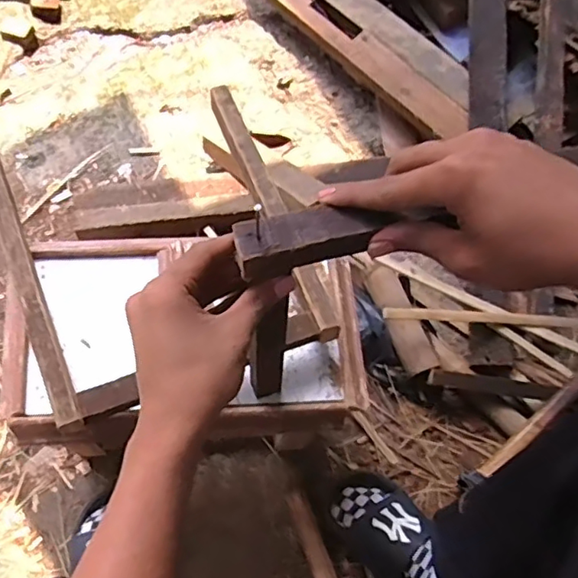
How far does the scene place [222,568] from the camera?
0.773 meters

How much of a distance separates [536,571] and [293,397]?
0.274 m

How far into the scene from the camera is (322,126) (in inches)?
44.94

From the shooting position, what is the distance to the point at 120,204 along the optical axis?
954mm

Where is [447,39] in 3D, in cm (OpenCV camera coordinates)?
(28.8, -45.3, 116.3)

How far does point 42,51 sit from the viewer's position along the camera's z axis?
1.206 metres

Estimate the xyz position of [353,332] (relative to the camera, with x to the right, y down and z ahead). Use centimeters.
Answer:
(6.8, 5.2, 63.5)

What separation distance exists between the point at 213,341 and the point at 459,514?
486 mm

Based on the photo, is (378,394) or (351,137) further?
(351,137)

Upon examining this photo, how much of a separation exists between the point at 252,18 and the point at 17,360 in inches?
36.86

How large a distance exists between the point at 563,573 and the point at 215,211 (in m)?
0.702

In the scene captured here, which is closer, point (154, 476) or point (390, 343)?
point (154, 476)

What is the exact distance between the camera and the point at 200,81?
3.792 ft

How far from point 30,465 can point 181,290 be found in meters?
0.618

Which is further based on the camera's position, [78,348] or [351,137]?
[351,137]

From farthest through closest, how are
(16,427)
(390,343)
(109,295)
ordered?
(390,343), (109,295), (16,427)

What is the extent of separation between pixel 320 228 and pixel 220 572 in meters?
0.612

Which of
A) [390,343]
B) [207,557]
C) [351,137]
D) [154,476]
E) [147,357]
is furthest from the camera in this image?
[351,137]

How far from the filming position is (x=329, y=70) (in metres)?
1.192

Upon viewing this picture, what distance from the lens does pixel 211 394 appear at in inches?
13.25

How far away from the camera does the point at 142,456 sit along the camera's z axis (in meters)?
0.317

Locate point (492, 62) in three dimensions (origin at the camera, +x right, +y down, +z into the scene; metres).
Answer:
(0.320, -0.353, 1.004)

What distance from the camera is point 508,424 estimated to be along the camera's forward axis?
86.0 cm
